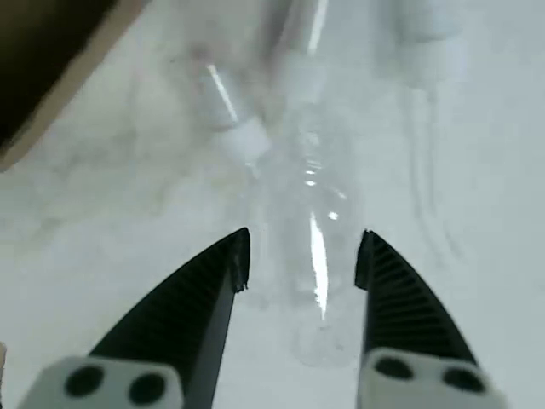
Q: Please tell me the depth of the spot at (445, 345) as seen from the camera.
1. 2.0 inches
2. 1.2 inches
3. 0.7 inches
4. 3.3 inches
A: 4. 3.3 inches
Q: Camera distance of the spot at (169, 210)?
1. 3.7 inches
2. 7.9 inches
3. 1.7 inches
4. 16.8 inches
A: 2. 7.9 inches
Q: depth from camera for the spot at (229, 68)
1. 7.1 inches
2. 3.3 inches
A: 1. 7.1 inches
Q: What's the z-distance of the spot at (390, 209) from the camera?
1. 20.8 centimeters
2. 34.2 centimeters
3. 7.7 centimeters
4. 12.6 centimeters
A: 1. 20.8 centimeters
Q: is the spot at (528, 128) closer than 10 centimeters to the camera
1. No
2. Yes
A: 1. No
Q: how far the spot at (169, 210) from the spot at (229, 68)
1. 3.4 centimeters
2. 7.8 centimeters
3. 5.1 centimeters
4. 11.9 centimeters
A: 2. 7.8 centimeters
